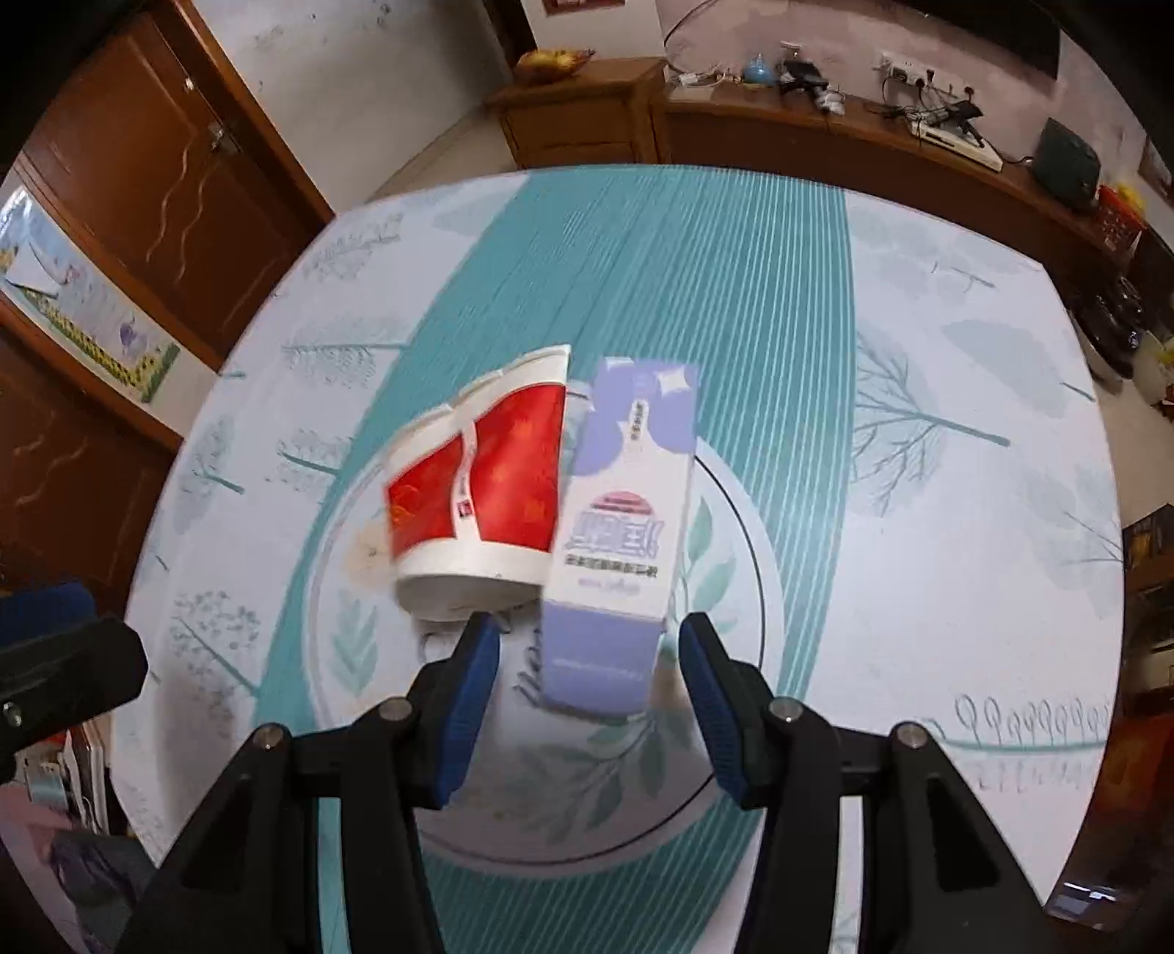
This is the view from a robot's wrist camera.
the purple carton physical width:
0.03 m
